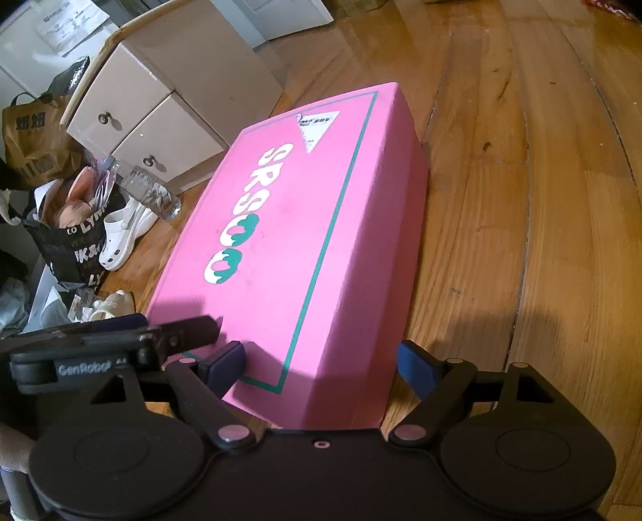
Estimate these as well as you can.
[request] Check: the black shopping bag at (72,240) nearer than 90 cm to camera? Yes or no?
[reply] yes
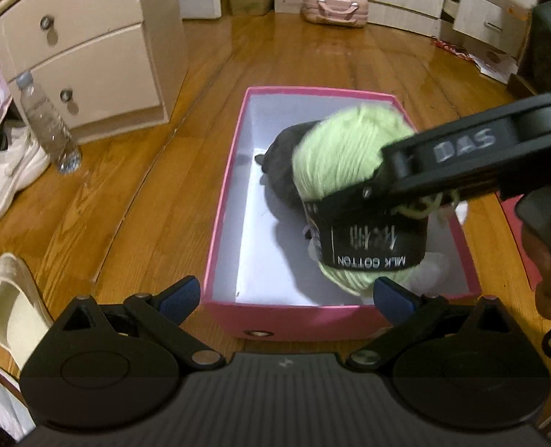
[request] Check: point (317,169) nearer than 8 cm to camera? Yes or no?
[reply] no
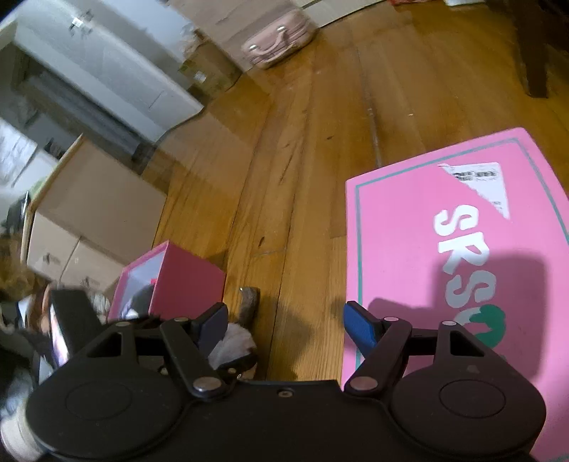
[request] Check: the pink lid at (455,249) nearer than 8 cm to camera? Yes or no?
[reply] no
